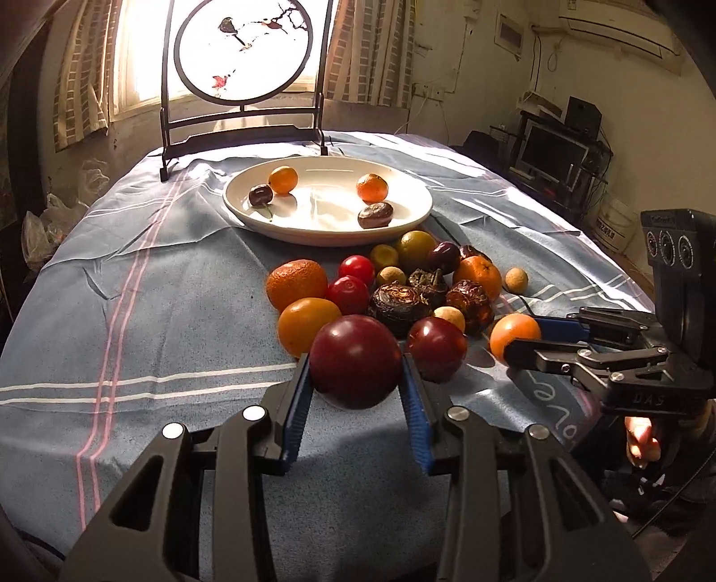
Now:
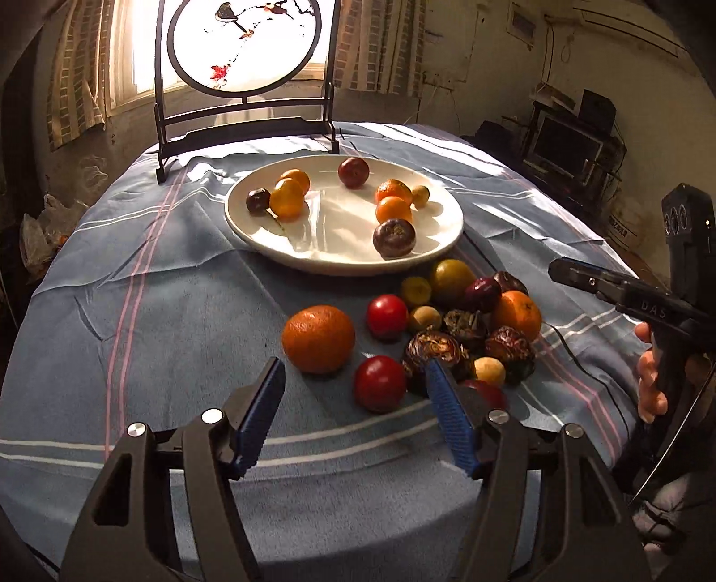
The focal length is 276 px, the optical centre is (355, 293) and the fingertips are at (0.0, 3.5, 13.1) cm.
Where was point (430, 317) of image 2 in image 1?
[395, 273]
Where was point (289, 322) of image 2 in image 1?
[272, 271]
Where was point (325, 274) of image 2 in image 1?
[307, 244]
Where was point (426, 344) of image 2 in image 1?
[388, 291]
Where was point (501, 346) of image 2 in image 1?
[458, 295]
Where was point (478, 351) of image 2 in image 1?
[438, 302]
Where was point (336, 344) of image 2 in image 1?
[311, 285]
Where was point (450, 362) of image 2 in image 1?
[409, 304]
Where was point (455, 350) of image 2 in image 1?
[415, 297]
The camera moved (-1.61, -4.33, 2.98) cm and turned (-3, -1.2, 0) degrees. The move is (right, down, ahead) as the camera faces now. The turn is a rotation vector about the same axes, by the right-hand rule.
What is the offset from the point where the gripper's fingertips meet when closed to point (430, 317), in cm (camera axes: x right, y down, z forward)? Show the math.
In image 1: (395, 273)
Lens distortion: small
Corrected for the turn = (395, 273) rotated by (3, 1.2, 0) degrees = (401, 258)
Disparity in y = 258 - 317 = -59 px
Pixels from centre = 258 - 293 = -35 px
Depth = (focal length * move down - pixels from centre * move ahead) / disparity = (276 * (-4.33) - (-35) * 2.98) / (-59) = (-1195.08 - (-104.3)) / (-59) = -1090.78 / (-59) = 18.5 cm
Right of the camera ≈ 5.3 cm
Down from the camera ≈ 1.6 cm
Offset = (right, down, depth) - fingertips = (5.3, 1.6, 18.5) - (0.0, 3.5, 13.1) = (5.3, -1.9, 5.4) cm
Between the fingers? no
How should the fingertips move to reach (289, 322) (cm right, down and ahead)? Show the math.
In image 1: (272, 271)
Lens distortion: small
Corrected for the turn = (272, 271) rotated by (3, 1.2, 0) degrees = (278, 257)
Disparity in y = 257 - 322 = -65 px
Pixels from centre = 257 - 293 = -36 px
Depth = (focal length * move down - pixels from centre * move ahead) / disparity = (276 * (-4.33) - (-36) * 2.98) / (-65) = (-1195.08 - (-107.28)) / (-65) = -1087.8 / (-65) = 16.7 cm
Right of the camera = (x - centre x) * depth / focal length = (289 - 355) * 16.7 / 276 = -4.0 cm
Down from the camera = (y - centre y) * depth / focal length = (322 - 293) * 16.7 / 276 = 1.8 cm
Offset = (right, down, depth) - fingertips = (-4.0, 1.8, 16.7) - (0.0, 3.5, 13.1) = (-4.0, -1.7, 3.6) cm
Between the fingers? no
